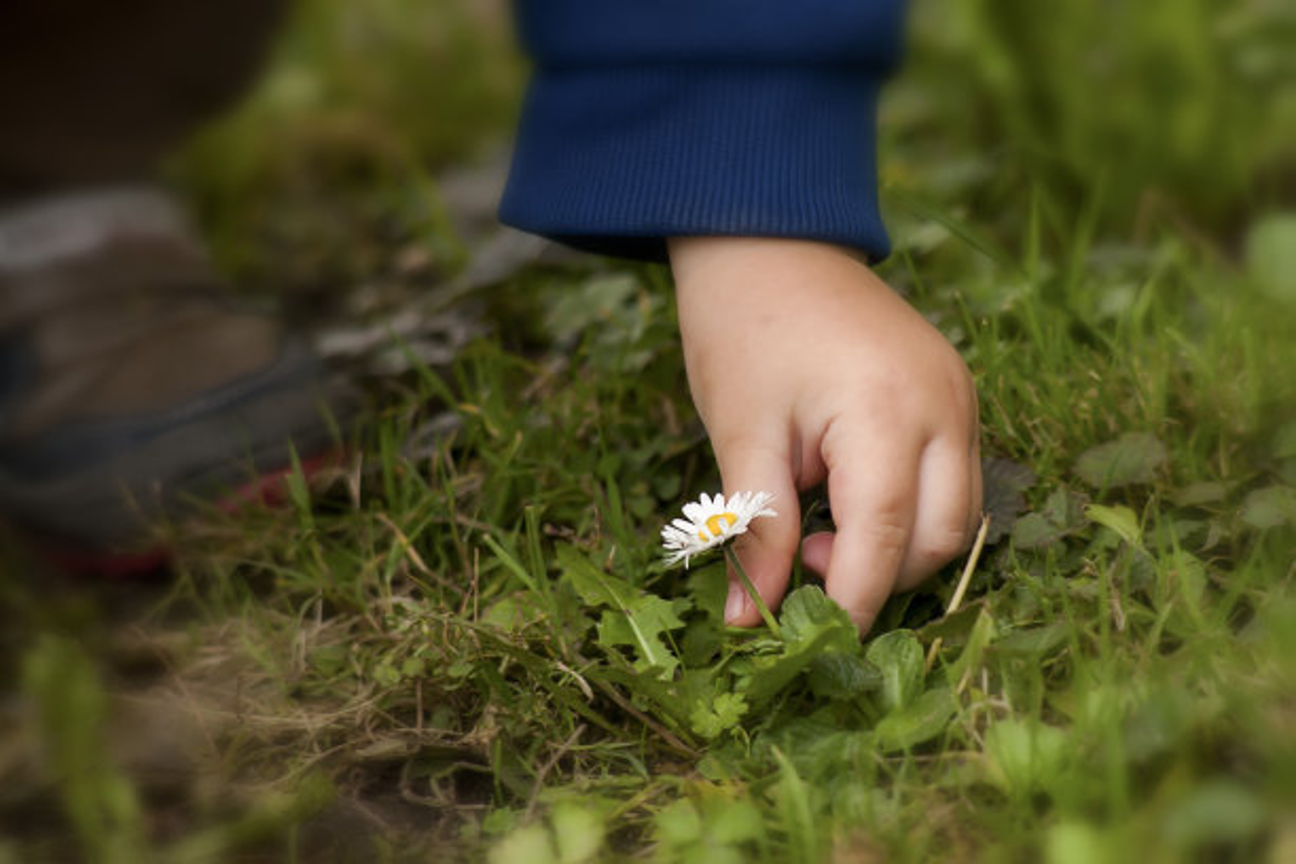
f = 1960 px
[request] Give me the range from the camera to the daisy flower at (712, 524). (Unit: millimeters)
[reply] 380 mm
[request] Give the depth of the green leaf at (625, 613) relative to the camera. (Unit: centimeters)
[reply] 39.2 cm
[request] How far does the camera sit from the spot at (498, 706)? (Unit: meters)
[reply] 0.392 m
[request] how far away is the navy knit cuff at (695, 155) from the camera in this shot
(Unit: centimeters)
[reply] 44.5 cm
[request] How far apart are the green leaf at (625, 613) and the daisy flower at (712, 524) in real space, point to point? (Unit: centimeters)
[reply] 2.8 cm
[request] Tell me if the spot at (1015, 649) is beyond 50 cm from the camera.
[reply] No
